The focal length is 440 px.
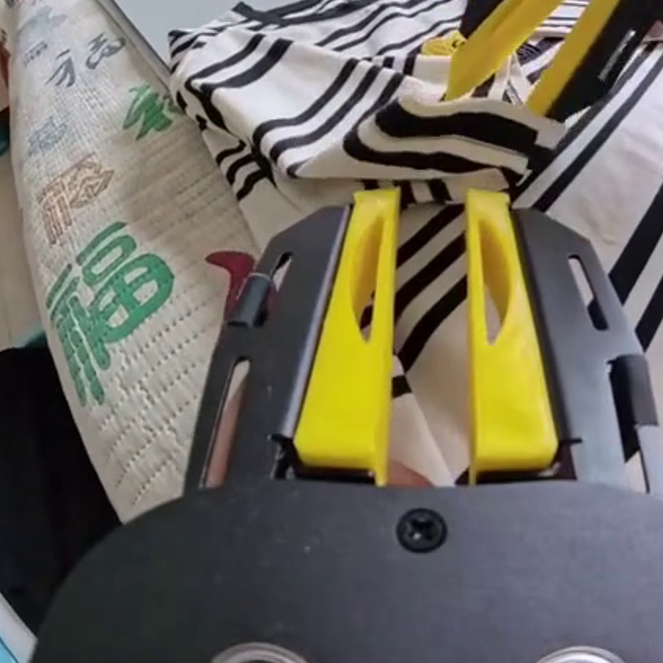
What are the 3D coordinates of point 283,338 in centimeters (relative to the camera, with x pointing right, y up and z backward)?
(-0.9, -0.2, -8.7)

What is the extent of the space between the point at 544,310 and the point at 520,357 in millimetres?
12

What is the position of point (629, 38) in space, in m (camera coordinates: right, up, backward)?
(0.116, 0.110, -0.118)

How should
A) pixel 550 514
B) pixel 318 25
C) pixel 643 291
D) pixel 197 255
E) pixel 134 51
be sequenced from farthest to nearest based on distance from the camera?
pixel 134 51
pixel 318 25
pixel 197 255
pixel 643 291
pixel 550 514

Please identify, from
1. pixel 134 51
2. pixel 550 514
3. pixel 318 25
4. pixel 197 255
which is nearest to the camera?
pixel 550 514

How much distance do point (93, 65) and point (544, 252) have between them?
0.611m

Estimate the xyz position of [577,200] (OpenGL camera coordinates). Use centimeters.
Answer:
(14.2, 7.0, -22.0)

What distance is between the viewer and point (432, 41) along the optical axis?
0.315m

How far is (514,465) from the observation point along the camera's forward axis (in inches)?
2.59

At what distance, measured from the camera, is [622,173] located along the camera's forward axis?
222 millimetres

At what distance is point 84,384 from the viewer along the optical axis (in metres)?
0.265

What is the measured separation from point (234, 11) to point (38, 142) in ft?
0.879

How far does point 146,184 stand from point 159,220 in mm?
49

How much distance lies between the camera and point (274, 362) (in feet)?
0.275

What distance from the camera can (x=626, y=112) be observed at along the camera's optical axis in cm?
24.5

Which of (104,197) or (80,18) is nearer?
(104,197)

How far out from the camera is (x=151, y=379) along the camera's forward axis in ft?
0.798

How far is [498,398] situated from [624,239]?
19.3cm

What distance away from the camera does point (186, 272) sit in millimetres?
272

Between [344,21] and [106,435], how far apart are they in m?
0.402

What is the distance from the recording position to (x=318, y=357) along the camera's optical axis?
83mm

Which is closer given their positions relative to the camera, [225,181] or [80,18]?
[225,181]

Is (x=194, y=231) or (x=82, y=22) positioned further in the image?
(x=82, y=22)
